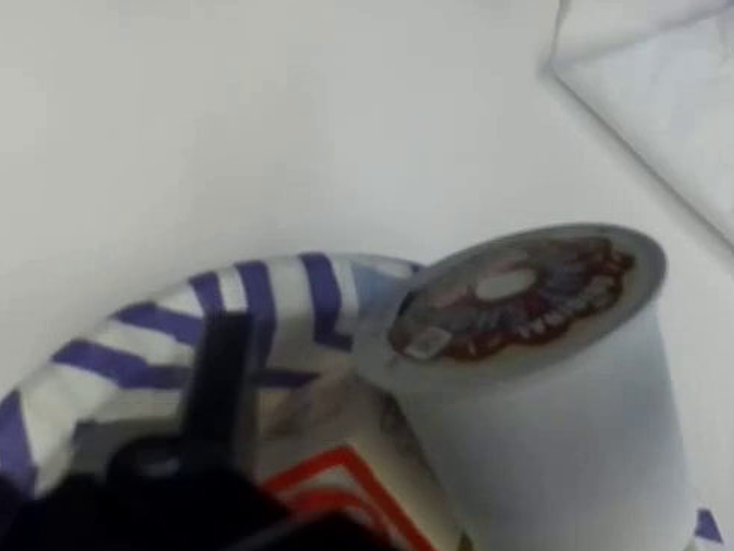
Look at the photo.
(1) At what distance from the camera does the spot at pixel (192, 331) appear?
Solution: 19.1cm
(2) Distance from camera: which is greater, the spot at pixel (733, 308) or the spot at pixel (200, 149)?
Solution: the spot at pixel (733, 308)
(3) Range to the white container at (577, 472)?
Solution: 16.7cm
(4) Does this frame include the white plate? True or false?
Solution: true
